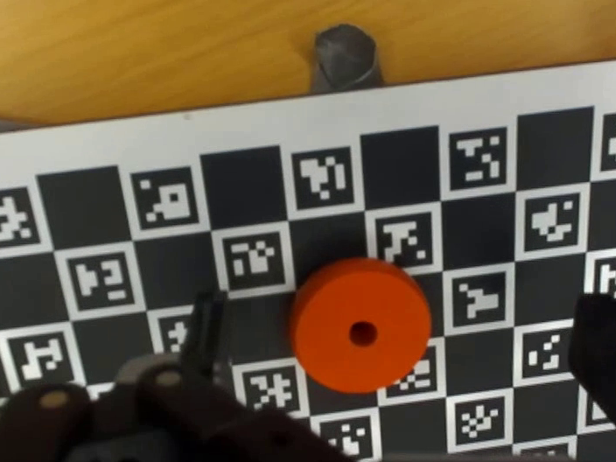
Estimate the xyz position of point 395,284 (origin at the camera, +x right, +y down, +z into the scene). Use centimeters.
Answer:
(2.2, 1.4, 16.3)

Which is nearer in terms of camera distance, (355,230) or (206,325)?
(206,325)

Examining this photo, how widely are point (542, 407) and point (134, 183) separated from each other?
0.440ft

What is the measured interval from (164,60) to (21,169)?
46mm

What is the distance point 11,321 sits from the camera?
6.48 inches

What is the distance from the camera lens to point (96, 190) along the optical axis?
0.512ft

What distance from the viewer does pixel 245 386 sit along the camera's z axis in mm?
179

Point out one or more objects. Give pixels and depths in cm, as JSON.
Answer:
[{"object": "checkered board", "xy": [462, 101], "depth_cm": 16.0}]

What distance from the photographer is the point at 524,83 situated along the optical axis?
0.526 ft

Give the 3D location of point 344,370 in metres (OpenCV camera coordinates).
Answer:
(0.009, 0.037, 0.169)

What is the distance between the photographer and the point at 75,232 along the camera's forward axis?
6.25 inches

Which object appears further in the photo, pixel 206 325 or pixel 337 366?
pixel 337 366

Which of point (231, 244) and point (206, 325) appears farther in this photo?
point (231, 244)

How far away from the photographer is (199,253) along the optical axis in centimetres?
16.5

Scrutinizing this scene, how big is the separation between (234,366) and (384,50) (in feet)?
0.31

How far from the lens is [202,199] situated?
0.525 feet

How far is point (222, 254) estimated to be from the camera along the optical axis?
0.17 meters

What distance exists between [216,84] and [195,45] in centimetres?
1.1
